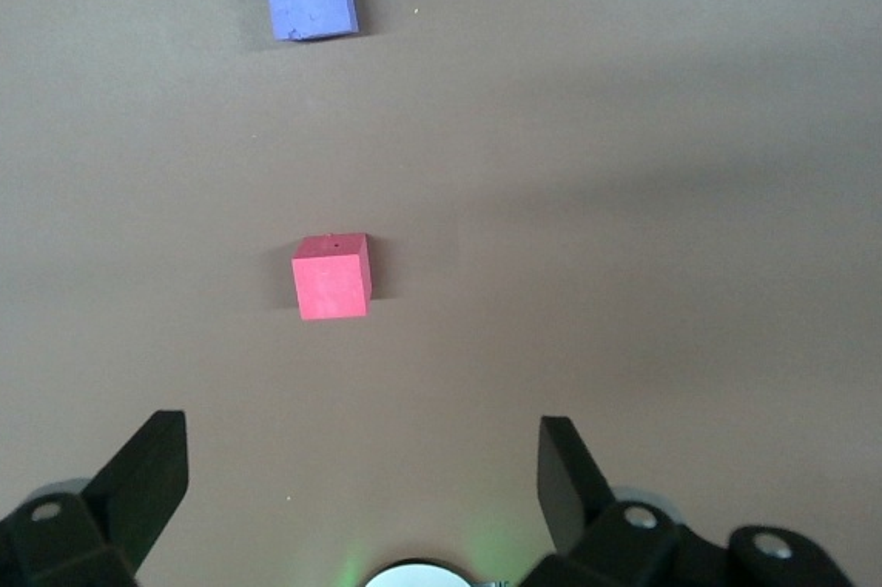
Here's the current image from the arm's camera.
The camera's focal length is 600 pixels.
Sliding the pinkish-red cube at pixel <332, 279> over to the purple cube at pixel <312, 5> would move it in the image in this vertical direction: up.
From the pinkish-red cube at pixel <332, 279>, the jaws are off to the right as seen in the photo.
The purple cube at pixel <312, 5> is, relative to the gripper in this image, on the left.
